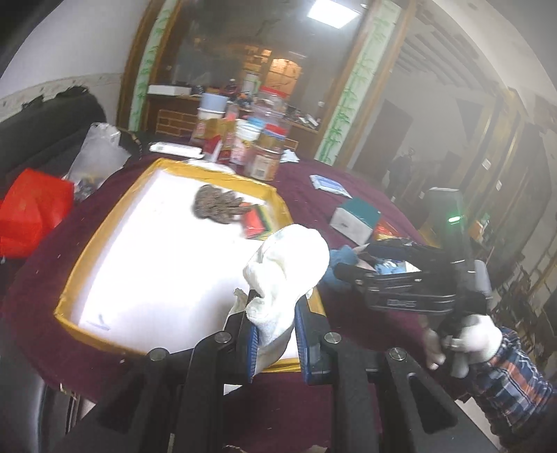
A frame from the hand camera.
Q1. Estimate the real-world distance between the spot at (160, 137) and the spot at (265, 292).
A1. About 56.4 inches.

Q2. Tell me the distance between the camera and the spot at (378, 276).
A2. It's about 7.2 inches away.

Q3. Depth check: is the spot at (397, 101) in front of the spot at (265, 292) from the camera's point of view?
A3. no

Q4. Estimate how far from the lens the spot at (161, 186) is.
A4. I'd estimate 12.3 inches.

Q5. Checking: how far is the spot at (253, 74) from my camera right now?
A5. Around 45.1 inches.

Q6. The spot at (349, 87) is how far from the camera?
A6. The spot at (349, 87) sits about 45.9 inches away.

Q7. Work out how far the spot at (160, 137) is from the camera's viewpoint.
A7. Estimated at 44.2 inches.

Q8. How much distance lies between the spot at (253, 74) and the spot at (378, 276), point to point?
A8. I get 60.7 inches.

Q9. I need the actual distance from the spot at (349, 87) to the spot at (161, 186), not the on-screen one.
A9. Straight line: 58.7 inches.

